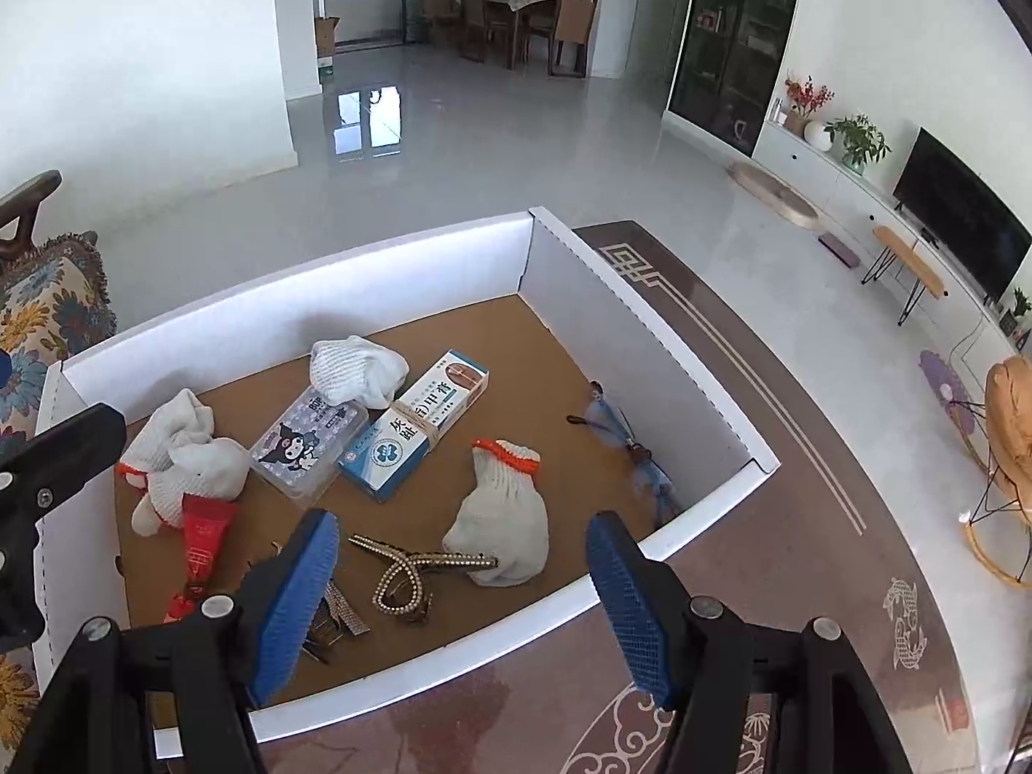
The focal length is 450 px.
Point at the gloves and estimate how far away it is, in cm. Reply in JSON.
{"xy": [501, 520], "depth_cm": 28.1}
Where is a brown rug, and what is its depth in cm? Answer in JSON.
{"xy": [622, 738], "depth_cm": 21.8}
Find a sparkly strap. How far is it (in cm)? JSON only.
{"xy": [410, 575], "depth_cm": 25.8}
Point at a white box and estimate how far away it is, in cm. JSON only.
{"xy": [275, 331], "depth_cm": 36.0}
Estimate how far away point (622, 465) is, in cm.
34.1
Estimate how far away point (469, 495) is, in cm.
29.7
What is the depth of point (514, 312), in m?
0.439
